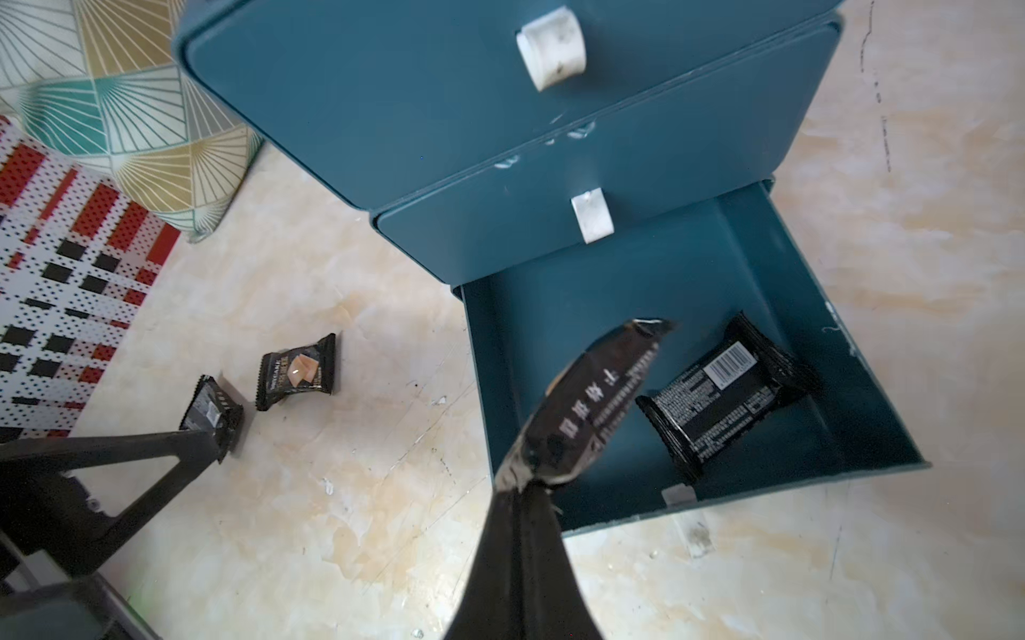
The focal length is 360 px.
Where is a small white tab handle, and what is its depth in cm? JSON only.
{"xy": [550, 38], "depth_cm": 9.2}
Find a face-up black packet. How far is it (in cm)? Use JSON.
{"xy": [215, 412], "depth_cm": 33.9}
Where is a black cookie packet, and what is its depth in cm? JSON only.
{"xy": [297, 369], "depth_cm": 32.9}
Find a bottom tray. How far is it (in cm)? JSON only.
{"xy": [713, 261], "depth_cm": 25.0}
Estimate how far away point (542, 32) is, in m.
0.093
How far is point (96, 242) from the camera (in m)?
0.487
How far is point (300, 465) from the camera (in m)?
0.316
